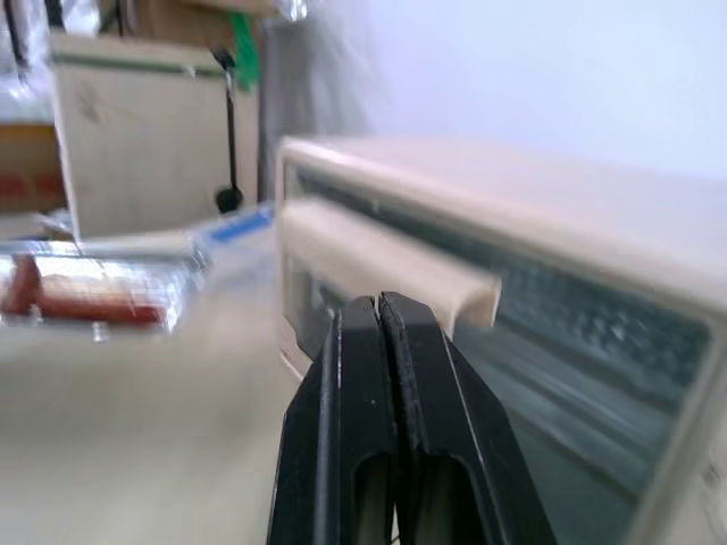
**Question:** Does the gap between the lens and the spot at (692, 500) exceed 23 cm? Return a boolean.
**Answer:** False

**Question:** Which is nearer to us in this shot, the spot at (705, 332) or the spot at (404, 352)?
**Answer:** The spot at (404, 352)

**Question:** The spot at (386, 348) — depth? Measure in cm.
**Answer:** ~7.3 cm

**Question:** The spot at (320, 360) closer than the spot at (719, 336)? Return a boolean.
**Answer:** True

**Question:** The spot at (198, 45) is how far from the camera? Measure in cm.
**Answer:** ~89.2 cm

